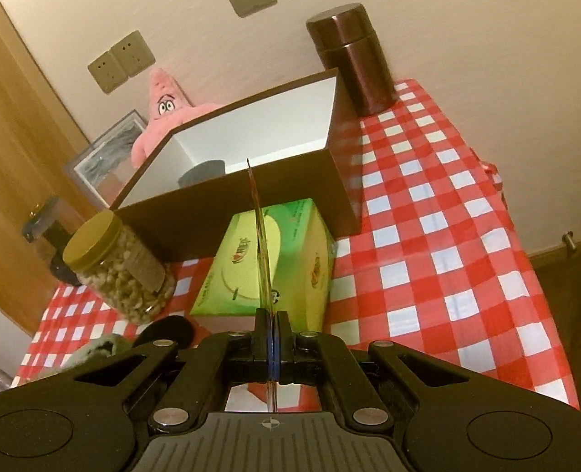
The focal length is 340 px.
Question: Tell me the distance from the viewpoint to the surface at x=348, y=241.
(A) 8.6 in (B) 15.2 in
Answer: B

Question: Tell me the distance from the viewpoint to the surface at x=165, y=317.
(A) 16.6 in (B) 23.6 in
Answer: A

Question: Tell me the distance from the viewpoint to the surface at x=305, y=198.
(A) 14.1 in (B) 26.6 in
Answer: A

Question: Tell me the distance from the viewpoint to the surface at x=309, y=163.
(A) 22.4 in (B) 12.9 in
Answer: B

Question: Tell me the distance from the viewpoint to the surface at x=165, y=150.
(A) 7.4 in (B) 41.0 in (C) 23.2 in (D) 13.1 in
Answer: C

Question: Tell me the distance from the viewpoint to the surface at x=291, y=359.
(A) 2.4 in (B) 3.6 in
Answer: B

